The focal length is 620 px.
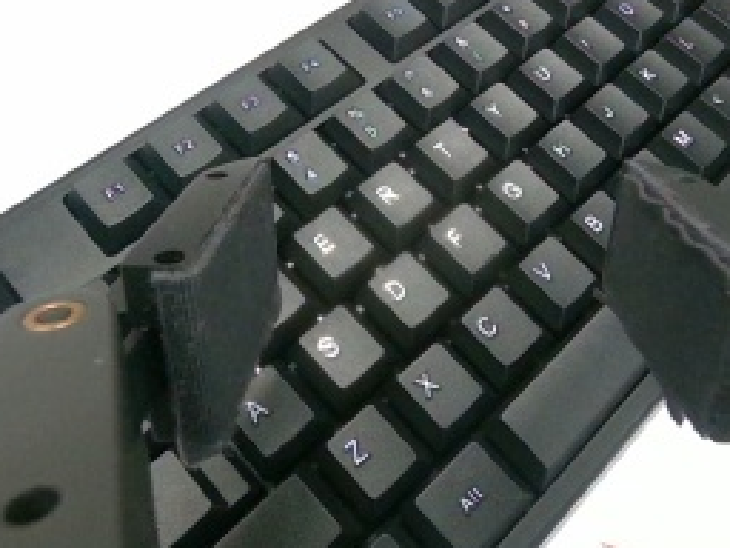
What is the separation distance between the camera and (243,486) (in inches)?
4.61

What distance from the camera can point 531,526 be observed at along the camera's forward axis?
0.120m

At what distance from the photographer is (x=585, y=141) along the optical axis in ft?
0.495

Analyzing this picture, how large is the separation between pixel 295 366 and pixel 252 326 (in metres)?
0.032

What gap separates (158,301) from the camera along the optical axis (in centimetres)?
7.6

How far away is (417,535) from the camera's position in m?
0.118

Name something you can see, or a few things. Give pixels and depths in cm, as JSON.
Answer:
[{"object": "letter keys", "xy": [469, 135], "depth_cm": 15.4}]

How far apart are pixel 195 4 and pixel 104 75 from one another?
37 mm

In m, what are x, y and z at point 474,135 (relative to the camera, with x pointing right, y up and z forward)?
(0.028, 0.035, 0.155)

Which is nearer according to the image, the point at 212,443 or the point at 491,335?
the point at 212,443

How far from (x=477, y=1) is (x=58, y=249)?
126 mm

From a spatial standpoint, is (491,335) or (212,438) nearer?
(212,438)

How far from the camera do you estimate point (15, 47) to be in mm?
182

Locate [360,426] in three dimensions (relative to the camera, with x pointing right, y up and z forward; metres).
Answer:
(-0.001, -0.030, 0.122)

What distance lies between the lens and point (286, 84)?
156 mm

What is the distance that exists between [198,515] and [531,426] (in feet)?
0.215

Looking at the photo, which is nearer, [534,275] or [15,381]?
[15,381]

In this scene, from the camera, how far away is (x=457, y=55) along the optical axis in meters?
0.159
